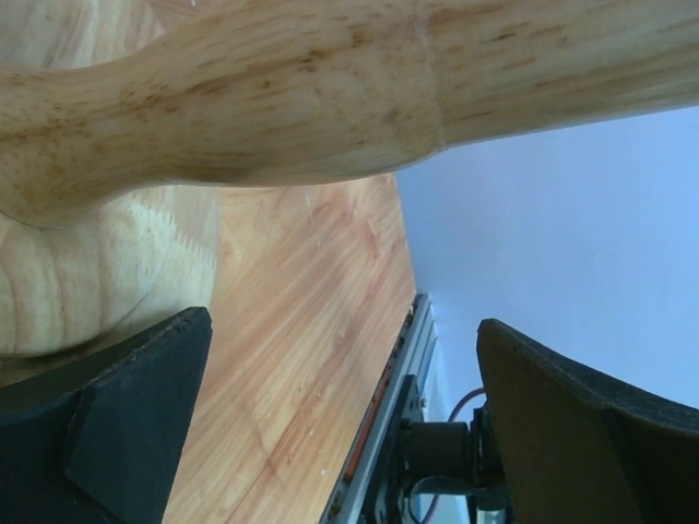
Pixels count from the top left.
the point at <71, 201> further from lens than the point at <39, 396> Yes
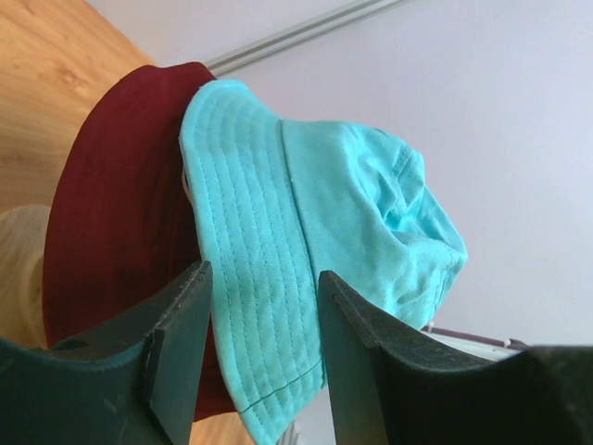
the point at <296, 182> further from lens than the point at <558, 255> No
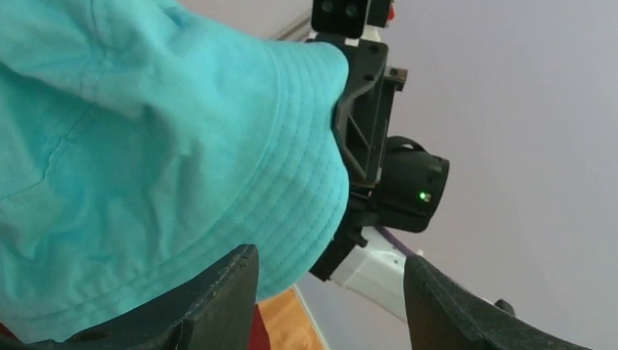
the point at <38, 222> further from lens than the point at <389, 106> No
